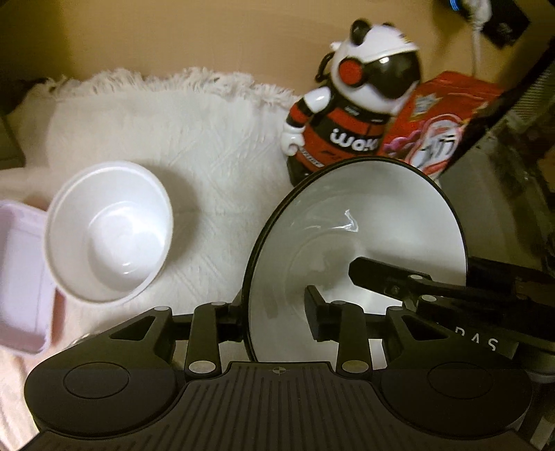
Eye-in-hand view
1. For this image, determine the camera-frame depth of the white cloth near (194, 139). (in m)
approx. 0.304m
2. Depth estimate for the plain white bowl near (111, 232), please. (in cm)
approx. 27.7cm
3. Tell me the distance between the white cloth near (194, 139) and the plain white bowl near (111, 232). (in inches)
approx. 6.2in
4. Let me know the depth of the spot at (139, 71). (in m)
approx. 0.262m
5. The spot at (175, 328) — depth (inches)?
approx. 3.5in
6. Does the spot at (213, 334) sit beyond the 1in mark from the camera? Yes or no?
yes
